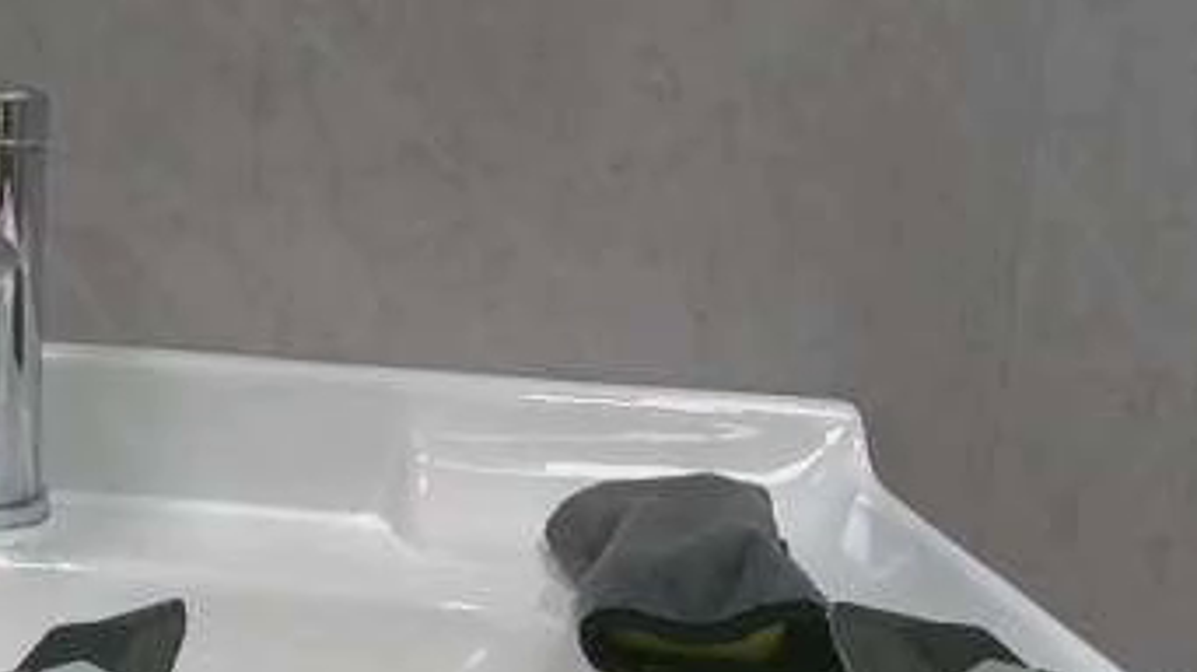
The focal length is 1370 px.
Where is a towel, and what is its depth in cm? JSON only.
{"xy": [691, 579], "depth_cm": 48.7}
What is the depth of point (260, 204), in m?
0.666
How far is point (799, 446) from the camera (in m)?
0.654
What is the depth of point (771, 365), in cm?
68.5
